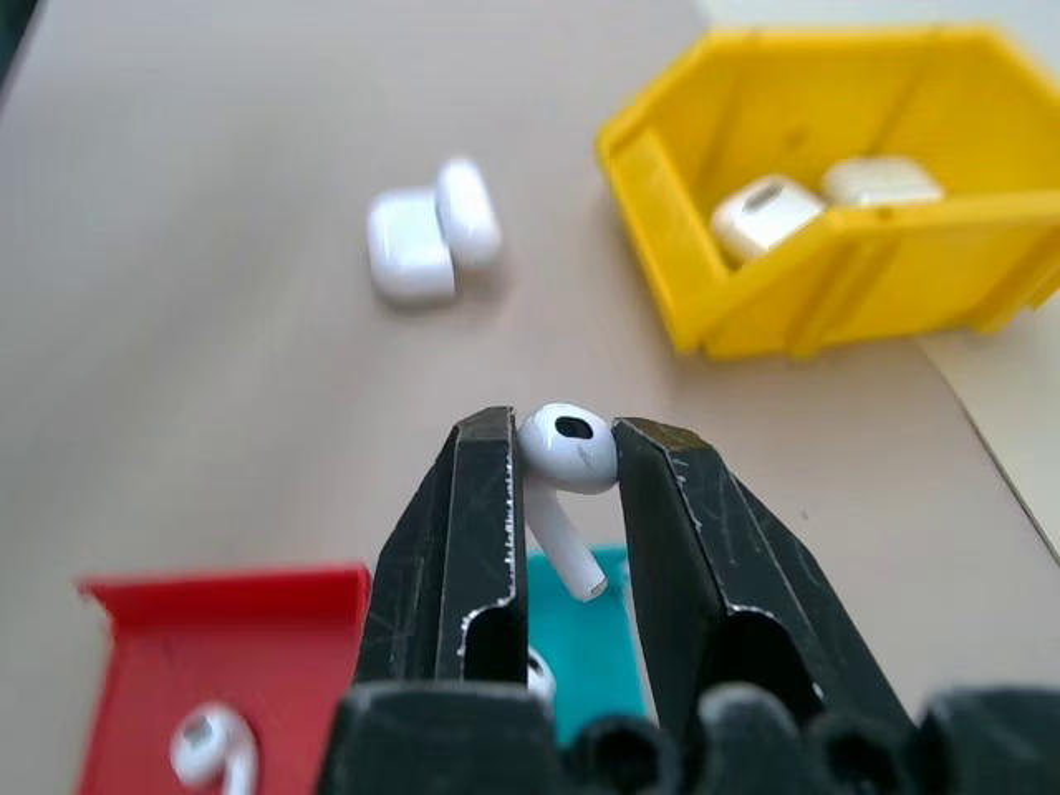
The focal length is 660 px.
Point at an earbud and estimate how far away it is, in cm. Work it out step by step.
Pixel: (211, 744)
Edges: (171, 749), (255, 749)
Size in the image = 255 - 171 = 84 px
Physical size ~ 1.9 cm
Distance from the camera = focal length * physical size / size in the image = 660 * 1.9 / 84 = 14.9 cm
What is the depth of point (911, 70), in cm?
26.7
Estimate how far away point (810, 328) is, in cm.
22.4
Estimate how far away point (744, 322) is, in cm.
21.9
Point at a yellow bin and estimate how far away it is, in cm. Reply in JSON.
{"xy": [756, 103], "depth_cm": 25.8}
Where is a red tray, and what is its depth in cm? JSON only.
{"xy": [267, 645], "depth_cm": 16.6}
